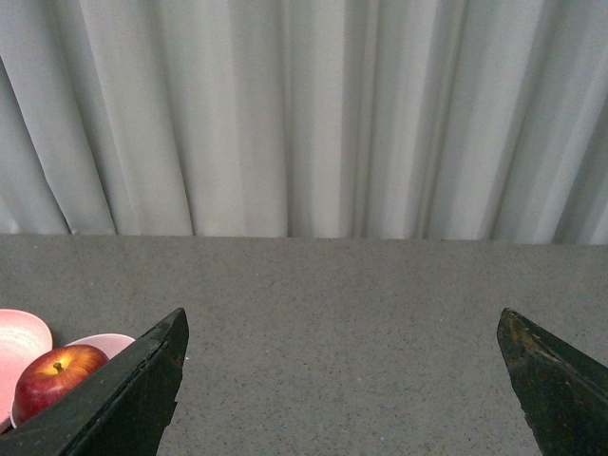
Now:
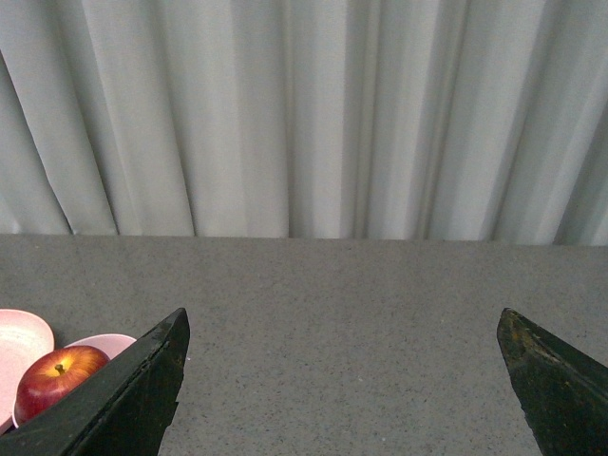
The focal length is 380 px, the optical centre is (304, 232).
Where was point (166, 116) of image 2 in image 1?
[165, 116]
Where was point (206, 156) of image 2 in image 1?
[205, 155]
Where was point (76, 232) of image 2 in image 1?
[75, 232]
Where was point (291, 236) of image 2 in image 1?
[290, 235]
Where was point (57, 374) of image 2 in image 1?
[55, 372]
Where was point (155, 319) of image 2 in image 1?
[153, 319]
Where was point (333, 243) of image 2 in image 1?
[332, 243]
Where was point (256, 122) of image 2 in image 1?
[255, 121]
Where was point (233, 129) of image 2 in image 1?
[231, 129]
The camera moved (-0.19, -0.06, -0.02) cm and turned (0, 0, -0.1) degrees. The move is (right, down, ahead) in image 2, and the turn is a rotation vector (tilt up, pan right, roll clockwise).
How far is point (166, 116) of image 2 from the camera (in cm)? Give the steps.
Match in image 1: (165, 116)
Lens distortion: small
With the camera's turn undone = (165, 116) rotated by (0, 0, 0.1) degrees = (165, 116)
Disparity in x = 165 - 166 = -1 px, too small to triangulate
Depth: about 58.2 cm
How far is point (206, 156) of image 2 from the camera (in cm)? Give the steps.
Match in image 1: (205, 155)
Lens distortion: small
With the camera's turn undone = (205, 155) rotated by (0, 0, 0.1) degrees = (205, 155)
Disparity in x = 205 - 206 = -1 px, too small to triangulate
Depth: about 62.5 cm
